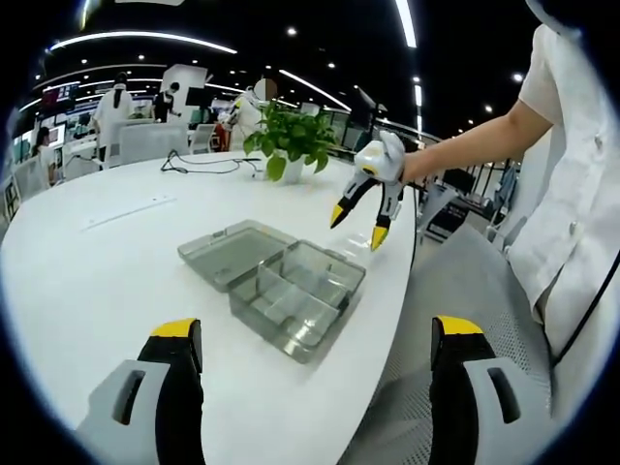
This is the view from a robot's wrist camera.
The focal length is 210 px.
Q: Ranking point column 290, row 70 and point column 300, row 108 by distance from the camera, which comes out farther?
A: point column 300, row 108
Q: How do point column 387, row 254 and point column 333, row 60 compare, which is closer to the camera?
A: point column 387, row 254
Q: Is point column 394, row 138 set back farther from the camera than point column 251, row 333? (Y/N)
A: Y
Q: Please tell me the depth of point column 310, row 210 as seen from the camera. Give it in metres.
A: 0.567 m
Q: Not the pixel distance, the real one: how far is point column 310, row 210 from point column 251, row 333? Give it in metres.
A: 0.408 m
